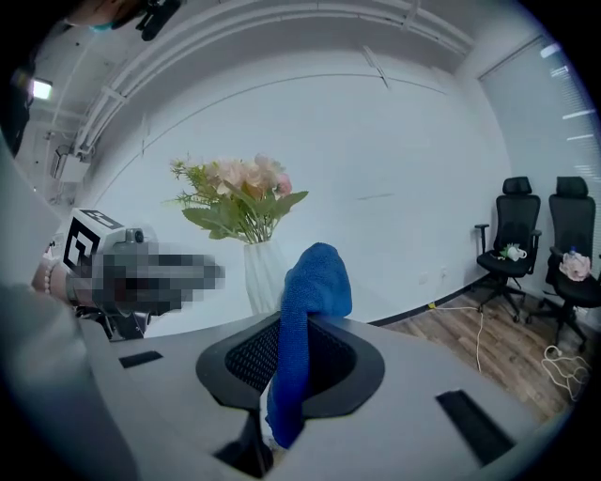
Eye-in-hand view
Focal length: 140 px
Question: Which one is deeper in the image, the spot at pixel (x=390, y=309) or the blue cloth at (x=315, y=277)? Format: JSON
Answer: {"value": "spot at pixel (x=390, y=309)"}

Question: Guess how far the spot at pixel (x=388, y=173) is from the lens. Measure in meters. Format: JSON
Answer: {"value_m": 0.821}

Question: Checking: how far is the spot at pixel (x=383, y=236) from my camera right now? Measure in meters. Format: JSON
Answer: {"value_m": 0.896}

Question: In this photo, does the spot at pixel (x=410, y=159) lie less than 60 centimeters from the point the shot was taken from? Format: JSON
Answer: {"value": false}

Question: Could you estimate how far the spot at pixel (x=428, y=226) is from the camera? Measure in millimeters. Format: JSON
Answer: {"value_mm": 857}

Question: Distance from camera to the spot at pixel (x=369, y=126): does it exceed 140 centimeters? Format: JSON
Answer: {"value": false}

